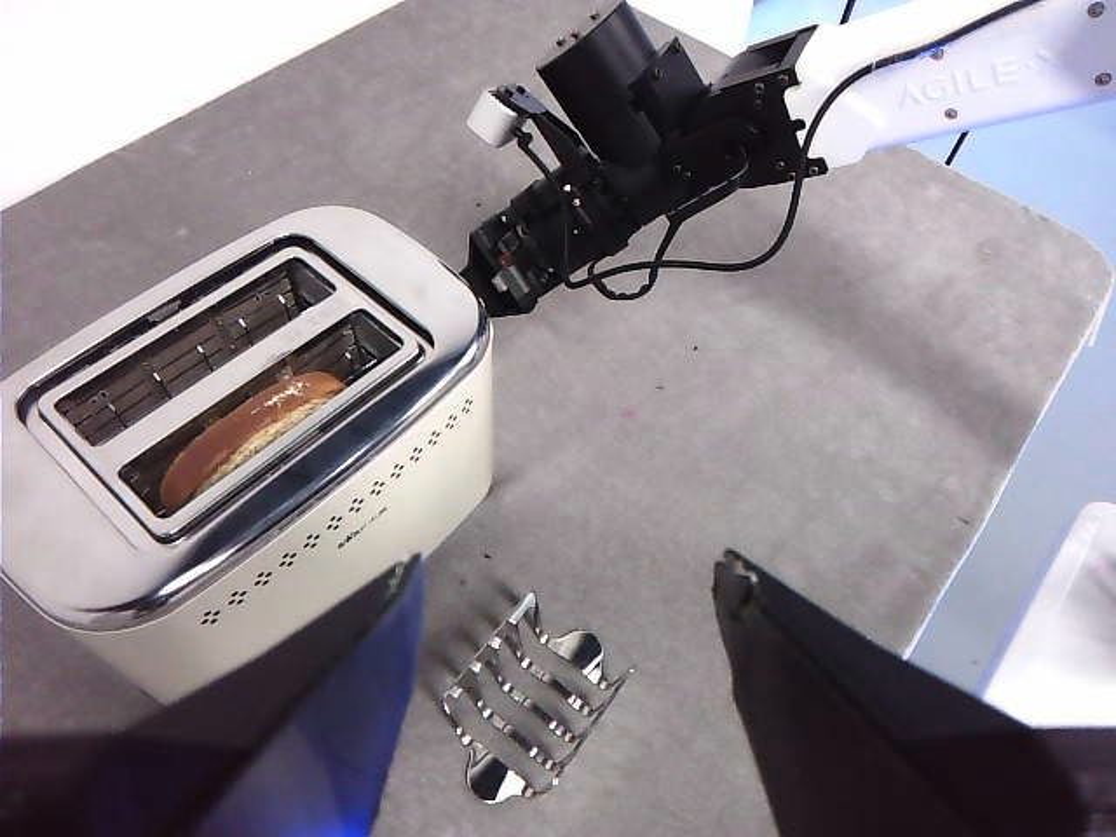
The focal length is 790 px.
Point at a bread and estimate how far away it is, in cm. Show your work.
Location: (272, 410)
Edge pixels: (161, 493), (322, 373)
Size in pixels = √((322 − 161)² + (493 − 373)²) = 201 px
Real size ≈ 9.6 cm
Depth = focal length × real size / size in pixels = 790 × 9.6 / 201 = 37.7 cm
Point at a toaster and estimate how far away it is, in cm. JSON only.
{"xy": [180, 593], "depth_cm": 33.5}
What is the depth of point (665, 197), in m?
0.496
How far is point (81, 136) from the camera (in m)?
0.708
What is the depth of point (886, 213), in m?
0.771
